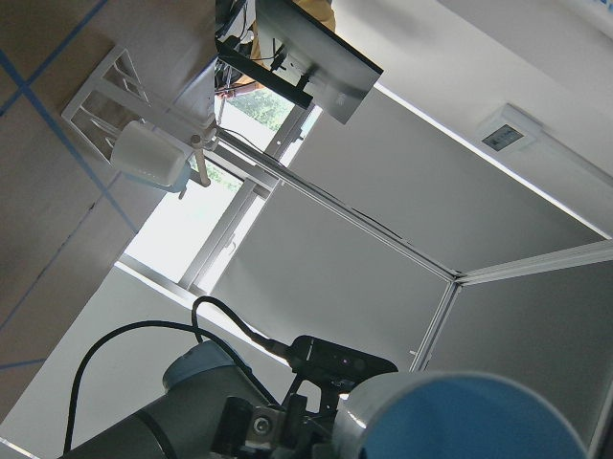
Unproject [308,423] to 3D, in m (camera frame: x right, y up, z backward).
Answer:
(0.001, -0.111, -0.259)

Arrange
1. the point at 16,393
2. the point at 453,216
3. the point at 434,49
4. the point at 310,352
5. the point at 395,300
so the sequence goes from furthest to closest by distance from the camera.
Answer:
the point at 453,216, the point at 395,300, the point at 434,49, the point at 16,393, the point at 310,352

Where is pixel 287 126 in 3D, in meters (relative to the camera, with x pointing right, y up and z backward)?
(-0.127, 0.698, -2.943)

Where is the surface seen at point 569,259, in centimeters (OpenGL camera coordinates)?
(56.6, -6.0, -95.9)

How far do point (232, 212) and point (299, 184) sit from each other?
4.700 feet

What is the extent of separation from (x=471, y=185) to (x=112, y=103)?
2.517 m

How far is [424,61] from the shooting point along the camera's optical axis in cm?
247.1

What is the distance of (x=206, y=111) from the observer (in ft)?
3.955

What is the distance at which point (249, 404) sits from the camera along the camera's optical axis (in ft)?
0.800

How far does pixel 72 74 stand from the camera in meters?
0.572

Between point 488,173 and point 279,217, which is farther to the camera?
point 488,173

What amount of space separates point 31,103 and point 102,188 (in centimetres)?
35.3

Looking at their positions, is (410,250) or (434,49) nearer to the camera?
(410,250)

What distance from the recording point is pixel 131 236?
123.6 centimetres

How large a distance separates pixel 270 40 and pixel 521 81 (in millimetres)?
1644

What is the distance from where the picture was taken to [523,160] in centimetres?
271.7

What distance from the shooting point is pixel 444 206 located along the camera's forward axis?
9.152 ft

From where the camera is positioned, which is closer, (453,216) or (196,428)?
(196,428)

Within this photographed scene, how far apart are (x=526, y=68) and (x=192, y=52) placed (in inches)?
72.79

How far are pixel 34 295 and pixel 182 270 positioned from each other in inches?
72.39

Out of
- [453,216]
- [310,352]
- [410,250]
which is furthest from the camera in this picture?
[453,216]

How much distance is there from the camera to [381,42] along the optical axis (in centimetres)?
252.6

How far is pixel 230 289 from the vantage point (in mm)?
2456
